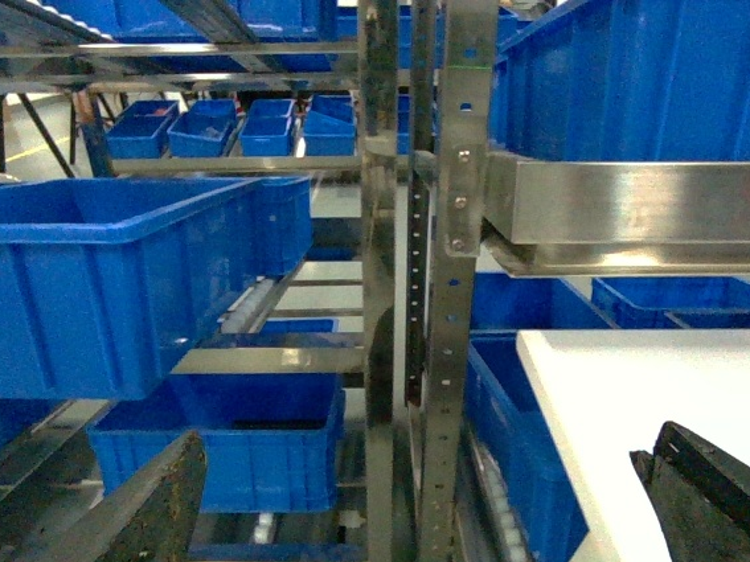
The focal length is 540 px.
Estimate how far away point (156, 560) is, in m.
0.081
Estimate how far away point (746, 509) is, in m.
0.078
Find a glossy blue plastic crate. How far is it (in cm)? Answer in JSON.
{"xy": [261, 439], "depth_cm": 89.5}
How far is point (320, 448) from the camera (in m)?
0.899
